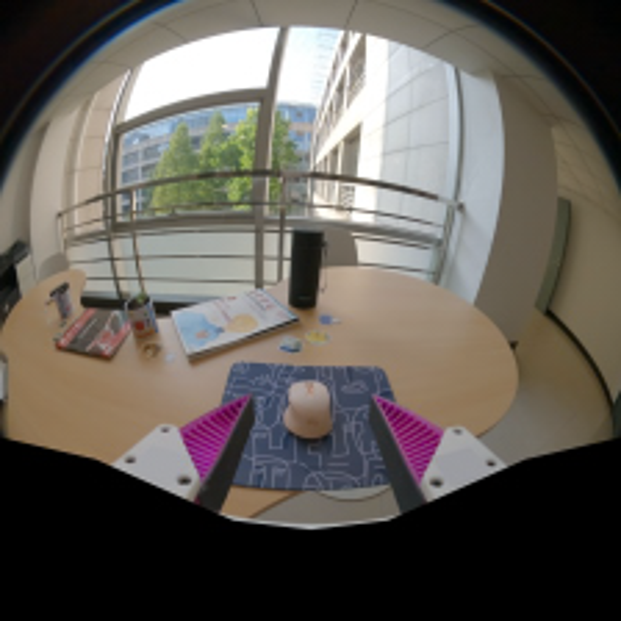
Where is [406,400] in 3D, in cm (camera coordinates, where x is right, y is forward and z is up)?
(17.7, 40.4, -16.9)

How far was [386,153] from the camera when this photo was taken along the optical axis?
2.213 m

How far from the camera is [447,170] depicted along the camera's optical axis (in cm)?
159.4

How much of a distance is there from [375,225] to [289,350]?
1.605 m

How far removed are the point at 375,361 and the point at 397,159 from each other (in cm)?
266.9

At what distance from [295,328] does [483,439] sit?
1.370 meters

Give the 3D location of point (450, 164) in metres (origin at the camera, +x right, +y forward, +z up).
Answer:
(1.199, 1.534, 1.243)

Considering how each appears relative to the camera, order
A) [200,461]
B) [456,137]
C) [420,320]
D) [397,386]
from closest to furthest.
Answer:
[200,461] → [397,386] → [420,320] → [456,137]

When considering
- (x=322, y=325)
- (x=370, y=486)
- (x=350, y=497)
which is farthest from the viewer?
(x=350, y=497)

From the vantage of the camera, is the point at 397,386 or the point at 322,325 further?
the point at 322,325

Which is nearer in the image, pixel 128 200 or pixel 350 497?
pixel 350 497

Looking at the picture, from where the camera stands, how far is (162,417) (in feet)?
1.047

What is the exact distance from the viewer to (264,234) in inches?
68.13

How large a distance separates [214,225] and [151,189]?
26.87 inches

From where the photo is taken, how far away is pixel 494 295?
4.813 ft

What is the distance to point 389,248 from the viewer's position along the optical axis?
76.66 inches

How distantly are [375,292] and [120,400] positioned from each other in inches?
31.10

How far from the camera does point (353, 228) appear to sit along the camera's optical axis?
5.929ft

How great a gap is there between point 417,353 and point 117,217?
250.3 centimetres

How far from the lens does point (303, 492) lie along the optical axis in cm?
25.8

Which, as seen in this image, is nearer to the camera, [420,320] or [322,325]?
[322,325]

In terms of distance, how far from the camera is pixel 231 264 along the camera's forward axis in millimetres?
1840

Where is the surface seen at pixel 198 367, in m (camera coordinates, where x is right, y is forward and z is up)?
(-0.224, 0.436, -0.114)
